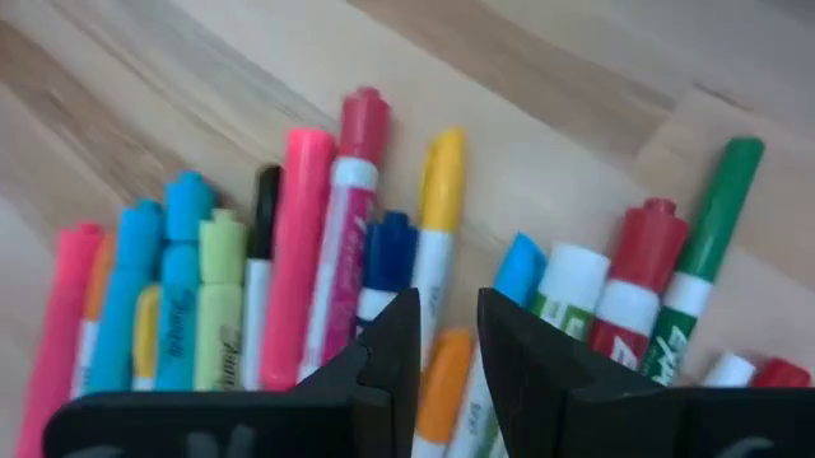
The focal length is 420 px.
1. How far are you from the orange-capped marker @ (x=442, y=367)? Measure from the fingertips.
About 4.3 cm.
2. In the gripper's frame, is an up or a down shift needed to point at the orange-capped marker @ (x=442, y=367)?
Down.
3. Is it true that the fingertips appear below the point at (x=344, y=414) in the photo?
No.
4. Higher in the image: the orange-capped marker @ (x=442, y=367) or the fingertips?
The fingertips.
